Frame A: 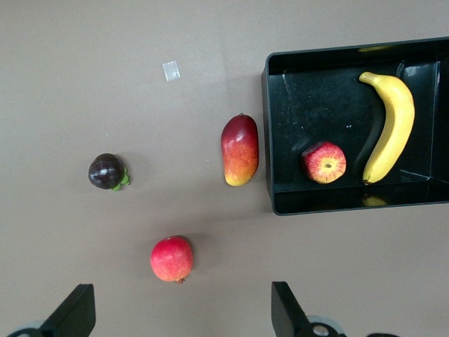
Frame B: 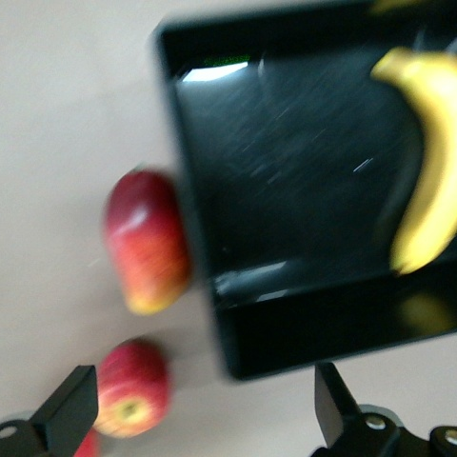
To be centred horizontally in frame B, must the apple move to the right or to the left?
Right
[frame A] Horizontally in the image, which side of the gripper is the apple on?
Right
